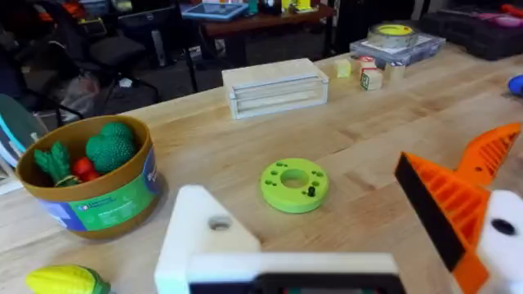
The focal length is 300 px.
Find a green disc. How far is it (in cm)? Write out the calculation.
Pixel: (295, 180)
Edges: (261, 185), (328, 185)
Span in pixels = 328 - 261 = 67 px
Actual span ~ 8.5 cm
Distance from the camera = focal length * actual span / span in pixels = 300 * 8.5 / 67 = 38.1 cm
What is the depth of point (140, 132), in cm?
37.8
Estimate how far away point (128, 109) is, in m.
2.445
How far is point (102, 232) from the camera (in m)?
0.339
